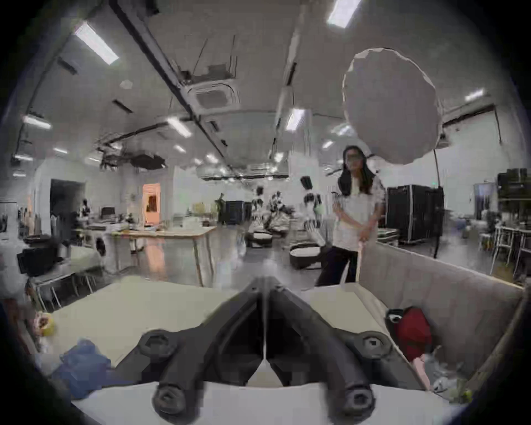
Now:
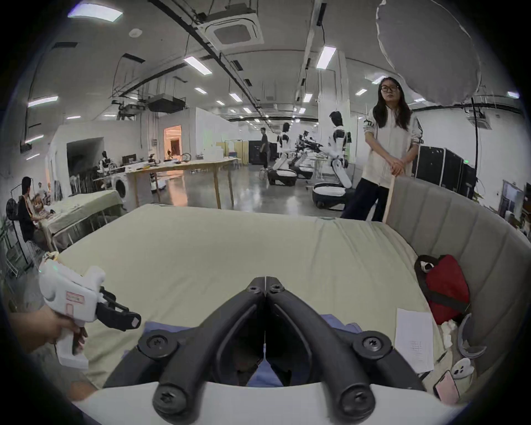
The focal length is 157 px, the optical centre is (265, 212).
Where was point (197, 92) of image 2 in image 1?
[176, 150]
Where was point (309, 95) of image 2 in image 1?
[280, 154]
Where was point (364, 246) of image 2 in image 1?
[338, 312]
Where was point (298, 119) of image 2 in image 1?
[270, 177]
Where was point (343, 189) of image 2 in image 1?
[318, 248]
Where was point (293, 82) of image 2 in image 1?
[265, 142]
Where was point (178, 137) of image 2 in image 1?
[156, 193]
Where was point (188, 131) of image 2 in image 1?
[166, 189]
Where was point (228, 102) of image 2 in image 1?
[204, 161]
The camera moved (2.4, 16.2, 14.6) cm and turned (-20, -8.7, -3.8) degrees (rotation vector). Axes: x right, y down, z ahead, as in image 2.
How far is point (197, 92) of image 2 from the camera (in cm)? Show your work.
Match in image 1: (176, 150)
Lens distortion: too large to triangulate
Depth ~ 554.1 cm
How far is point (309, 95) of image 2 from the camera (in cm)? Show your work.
Match in image 1: (280, 154)
Lens distortion: too large to triangulate
Depth ~ 521.5 cm
